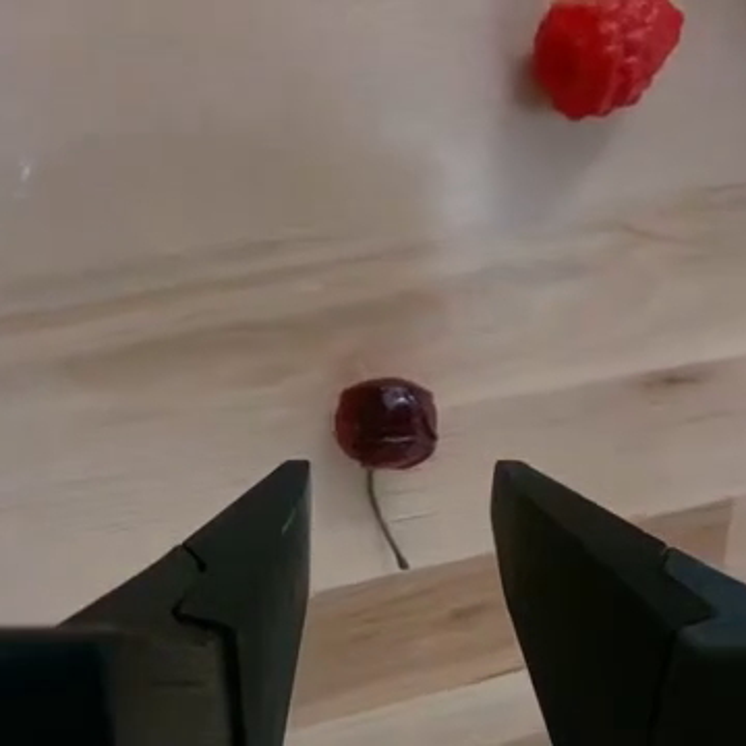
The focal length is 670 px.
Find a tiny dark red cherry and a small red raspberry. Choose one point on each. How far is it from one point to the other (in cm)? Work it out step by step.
Tiny dark red cherry: pixel (390, 421), depth ≈ 13.6 cm
Small red raspberry: pixel (606, 50), depth ≈ 11.9 cm
Difference across the image ≈ 7.7 cm
Depth difference = 13.6 − 11.9 = 1.7 cm
Distance = √(difference across the image² + depth difference²) = √(7.7² + 1.7²) = 7.9 cm
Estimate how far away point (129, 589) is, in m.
0.07
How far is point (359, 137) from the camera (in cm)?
12.9
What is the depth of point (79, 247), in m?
0.12
